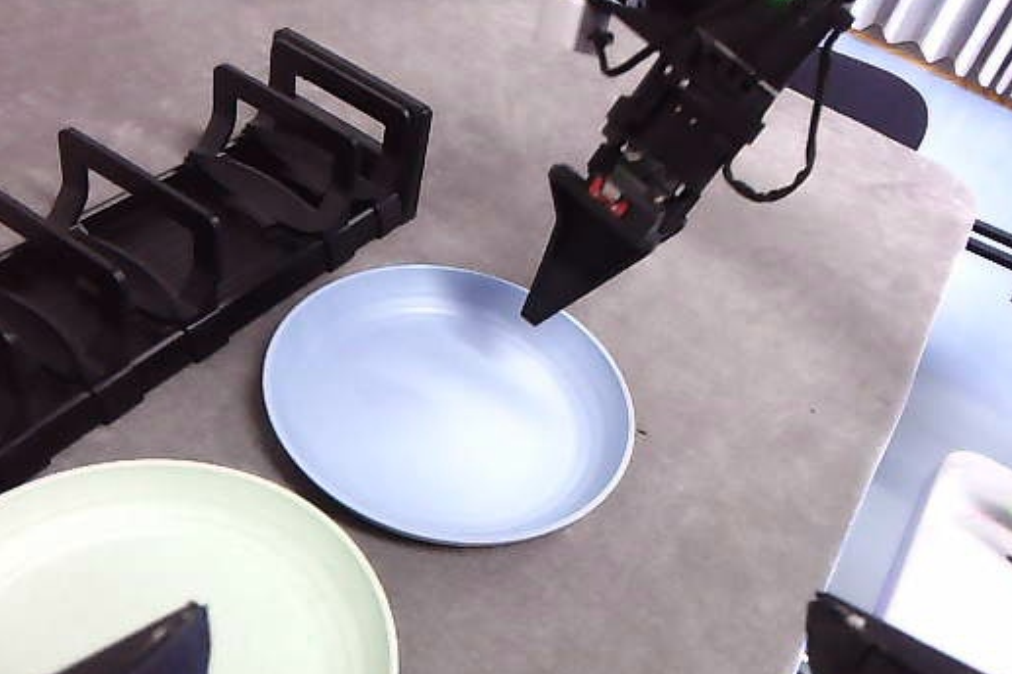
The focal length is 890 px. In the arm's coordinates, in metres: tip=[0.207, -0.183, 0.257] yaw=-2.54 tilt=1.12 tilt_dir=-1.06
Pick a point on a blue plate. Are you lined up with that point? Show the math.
Blue plate: pixel (447, 396)
Going straight down, the gripper lands: below the image
Gap right in the image ≈ 0.006 m
Gap up in the image ≈ 0.292 m
Image right, in the arm's axes = (cos(yaw), sin(yaw)) = (cos(-2.54), sin(-2.54)) = (-0.824, -0.566)
Image up, in the arm's axes = (-sin(yaw), cos(yaw)) = (0.566, -0.824)
Move = gap right × image right + gap up × image up = 0.006 × (-0.824, -0.566) + 0.292 × (0.566, -0.824) = (0.160, -0.244) m
Goal = tip + move = (0.207, -0.183) + (0.160, -0.244) = (0.367, -0.427) m
Length of the move = √(0.160² + (-0.244)²) = 0.292 m
Lined up (within 0.02 m)? 0.292 ≥ 0.02, so no
